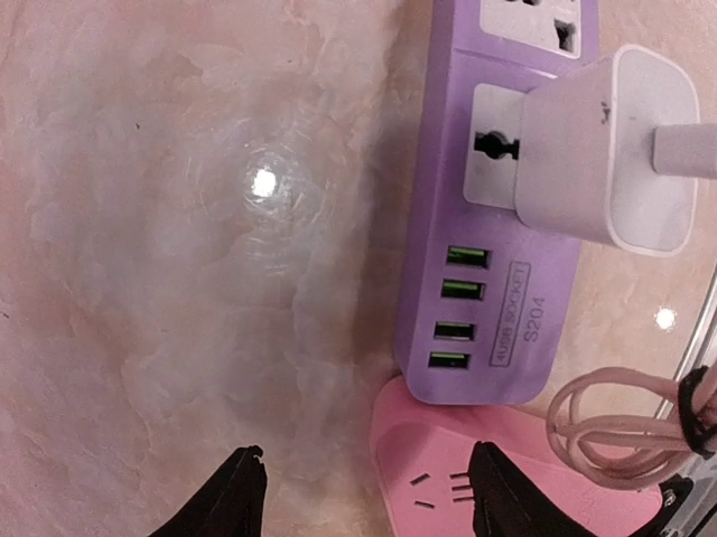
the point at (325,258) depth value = 0.14 meters
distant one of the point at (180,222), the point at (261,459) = The point at (261,459)
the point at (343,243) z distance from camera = 0.13 meters
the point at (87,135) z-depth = 0.12 meters
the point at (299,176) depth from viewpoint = 0.13 meters
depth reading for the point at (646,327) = 0.15 meters
